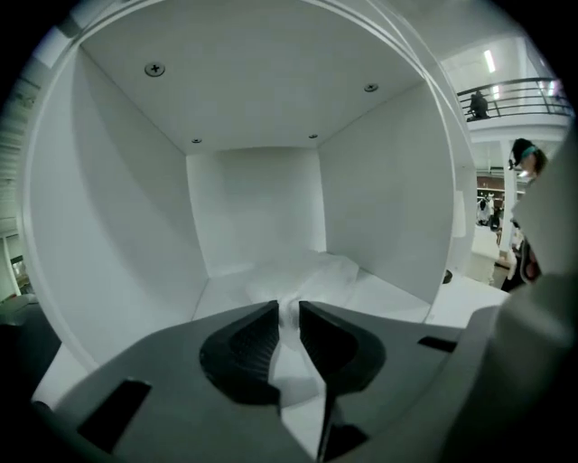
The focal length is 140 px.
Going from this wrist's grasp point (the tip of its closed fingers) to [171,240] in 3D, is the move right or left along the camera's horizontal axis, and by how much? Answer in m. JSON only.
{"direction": "left", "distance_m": 0.142}

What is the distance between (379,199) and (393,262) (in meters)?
0.082

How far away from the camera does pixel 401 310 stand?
111 mm

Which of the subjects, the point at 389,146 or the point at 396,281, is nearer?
the point at 389,146

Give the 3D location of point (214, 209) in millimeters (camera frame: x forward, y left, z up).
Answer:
(218, 130, 41)

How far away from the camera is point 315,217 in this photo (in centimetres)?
28.2

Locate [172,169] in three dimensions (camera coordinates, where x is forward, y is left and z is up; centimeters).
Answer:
(13.8, 15.4, 8.4)

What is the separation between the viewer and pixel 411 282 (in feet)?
0.401

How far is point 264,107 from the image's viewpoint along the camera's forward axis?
11.2 centimetres

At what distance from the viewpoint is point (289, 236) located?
0.890ft

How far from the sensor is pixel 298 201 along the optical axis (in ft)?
0.868

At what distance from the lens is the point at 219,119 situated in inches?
4.61

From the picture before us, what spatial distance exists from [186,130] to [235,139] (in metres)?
0.071

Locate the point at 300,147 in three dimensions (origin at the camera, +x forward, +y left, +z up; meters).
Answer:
(0.242, -0.022, 0.167)

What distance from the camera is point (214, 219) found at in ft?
0.724

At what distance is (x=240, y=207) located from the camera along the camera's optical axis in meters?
0.233

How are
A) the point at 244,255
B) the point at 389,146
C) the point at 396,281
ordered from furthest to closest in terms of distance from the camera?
the point at 244,255, the point at 396,281, the point at 389,146

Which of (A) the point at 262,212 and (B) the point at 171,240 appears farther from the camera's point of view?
(A) the point at 262,212

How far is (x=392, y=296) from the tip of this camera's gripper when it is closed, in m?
0.123

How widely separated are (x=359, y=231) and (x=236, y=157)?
240 mm

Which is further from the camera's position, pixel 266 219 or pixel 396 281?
pixel 266 219

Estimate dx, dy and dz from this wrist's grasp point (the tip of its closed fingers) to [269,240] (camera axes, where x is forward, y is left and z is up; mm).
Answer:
(150, 46, 39)

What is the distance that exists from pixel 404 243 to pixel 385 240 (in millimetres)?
26

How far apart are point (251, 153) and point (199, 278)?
9.10 inches

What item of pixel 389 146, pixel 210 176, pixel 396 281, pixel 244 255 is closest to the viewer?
pixel 389 146

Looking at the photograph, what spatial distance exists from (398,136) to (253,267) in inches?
11.66

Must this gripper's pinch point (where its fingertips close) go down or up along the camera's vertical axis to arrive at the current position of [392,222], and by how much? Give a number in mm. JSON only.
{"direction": "up", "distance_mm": 65}
